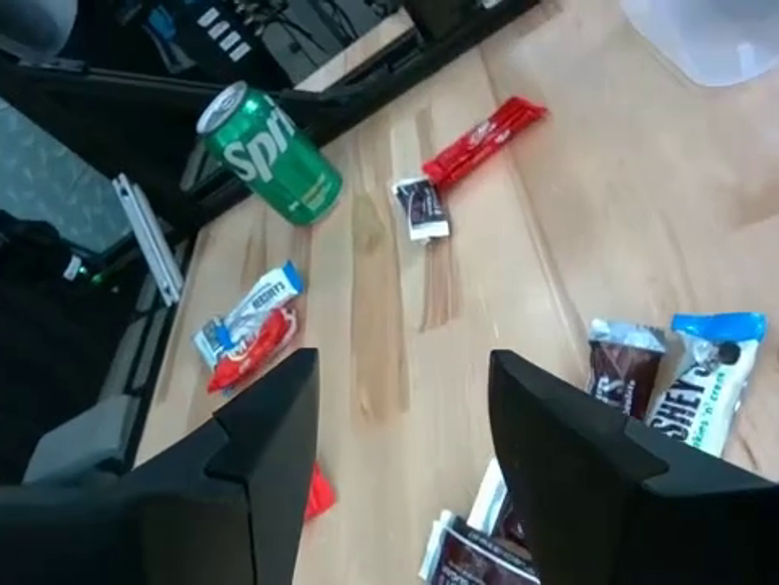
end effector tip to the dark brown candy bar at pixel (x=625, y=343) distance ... 15.7 cm
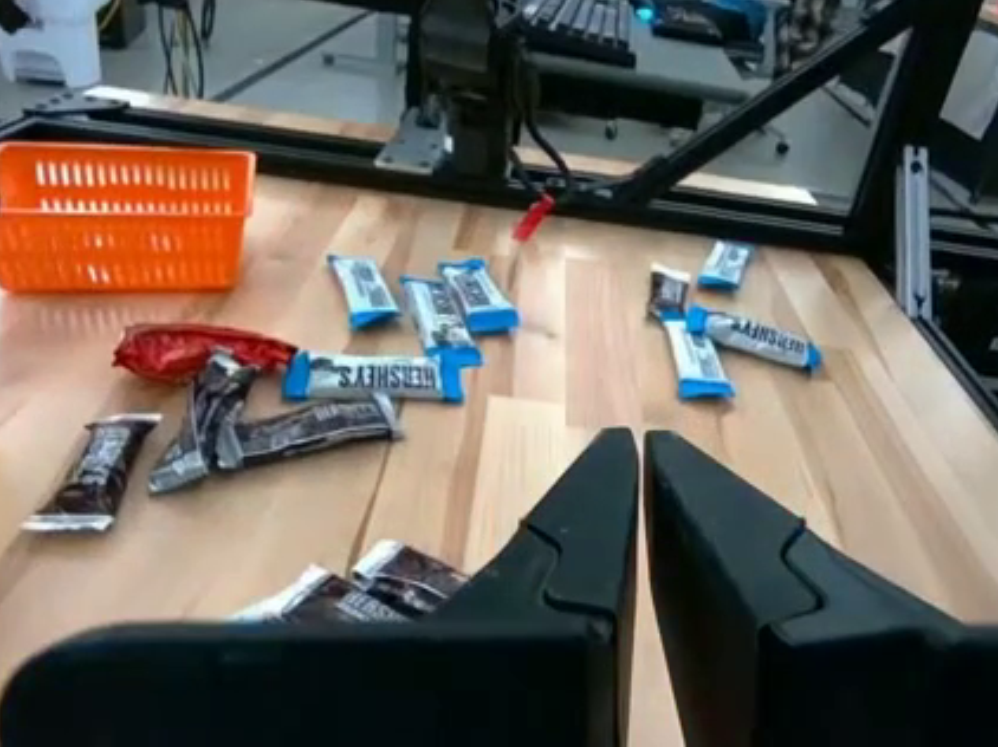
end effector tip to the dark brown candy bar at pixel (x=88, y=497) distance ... 29.1 cm
